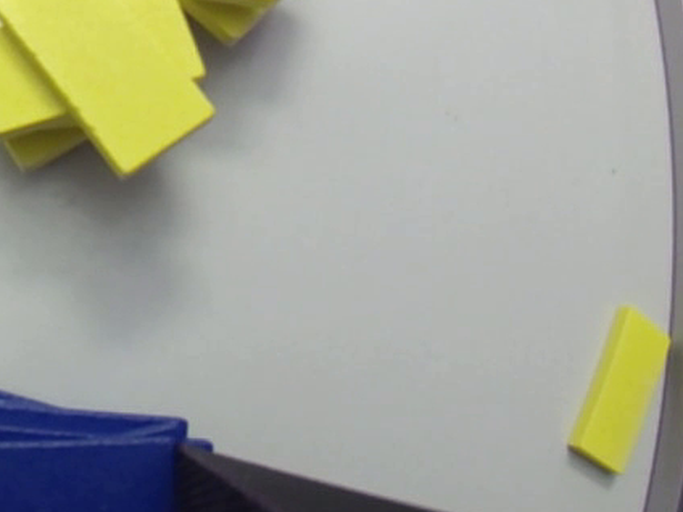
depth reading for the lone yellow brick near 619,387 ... 0.20m
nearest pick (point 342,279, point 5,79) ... Point 5,79
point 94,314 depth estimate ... 0.15m
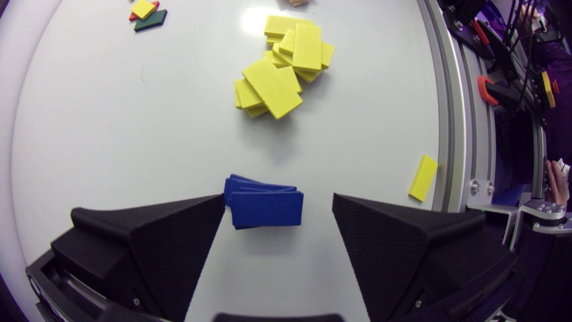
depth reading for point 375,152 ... 0.16m
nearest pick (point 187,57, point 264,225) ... Point 264,225
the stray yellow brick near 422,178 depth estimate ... 0.16m
